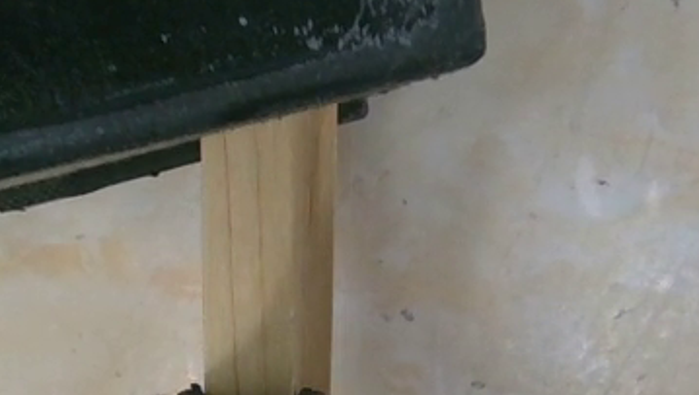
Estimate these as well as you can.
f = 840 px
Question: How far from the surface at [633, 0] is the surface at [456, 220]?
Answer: Roughly 56 millimetres.

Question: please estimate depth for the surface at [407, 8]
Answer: The depth is 81 millimetres.

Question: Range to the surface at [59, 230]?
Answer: I'd say 195 millimetres.

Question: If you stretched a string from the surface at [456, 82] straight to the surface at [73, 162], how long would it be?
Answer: Estimated: 120 millimetres.

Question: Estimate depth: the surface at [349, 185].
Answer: Maybe 187 millimetres.

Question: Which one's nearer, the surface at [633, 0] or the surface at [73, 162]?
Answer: The surface at [73, 162], by the look of it.

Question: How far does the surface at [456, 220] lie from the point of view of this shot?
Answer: About 185 millimetres from the camera.

